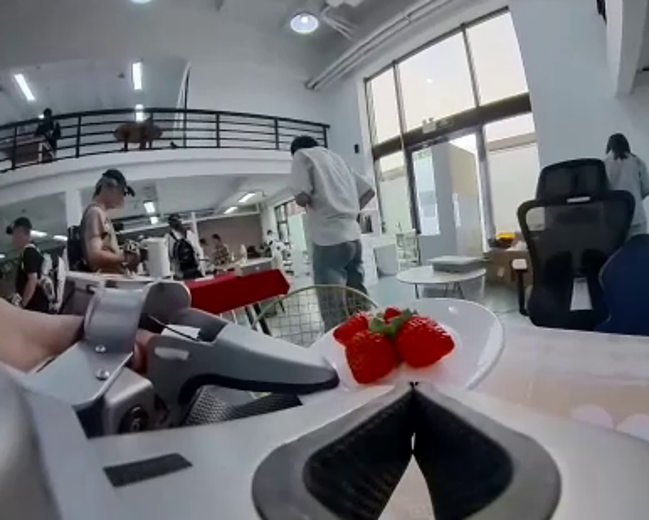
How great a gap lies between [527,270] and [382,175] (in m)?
4.609

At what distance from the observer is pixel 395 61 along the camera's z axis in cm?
440.2

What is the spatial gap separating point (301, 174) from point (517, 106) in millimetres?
3664

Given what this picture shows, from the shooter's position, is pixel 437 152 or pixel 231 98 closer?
pixel 437 152

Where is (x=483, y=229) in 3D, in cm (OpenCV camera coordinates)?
(249.5, -50.2, 346.4)

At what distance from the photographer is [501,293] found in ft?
8.051

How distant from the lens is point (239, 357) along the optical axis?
0.141 metres

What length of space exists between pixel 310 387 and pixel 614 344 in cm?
60.2

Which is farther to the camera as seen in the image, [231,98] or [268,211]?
[268,211]

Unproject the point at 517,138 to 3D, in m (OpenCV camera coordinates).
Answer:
(2.816, -1.946, 2.883)

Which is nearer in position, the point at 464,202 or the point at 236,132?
the point at 464,202

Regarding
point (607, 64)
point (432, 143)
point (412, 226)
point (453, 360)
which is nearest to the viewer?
point (453, 360)

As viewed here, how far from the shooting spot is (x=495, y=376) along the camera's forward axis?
0.365 metres

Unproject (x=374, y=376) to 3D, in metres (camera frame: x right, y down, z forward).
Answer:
(0.026, 0.069, 0.141)

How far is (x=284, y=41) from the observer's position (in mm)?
5188

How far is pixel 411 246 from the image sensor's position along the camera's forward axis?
4.556 metres

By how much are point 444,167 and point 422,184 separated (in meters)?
1.767

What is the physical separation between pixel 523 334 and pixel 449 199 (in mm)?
2727

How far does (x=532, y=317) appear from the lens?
0.932 meters

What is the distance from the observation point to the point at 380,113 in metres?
5.028

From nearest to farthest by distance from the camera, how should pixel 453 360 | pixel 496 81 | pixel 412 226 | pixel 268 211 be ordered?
pixel 453 360
pixel 496 81
pixel 412 226
pixel 268 211

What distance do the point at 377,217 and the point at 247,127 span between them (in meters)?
3.309

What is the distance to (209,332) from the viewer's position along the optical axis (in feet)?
0.518
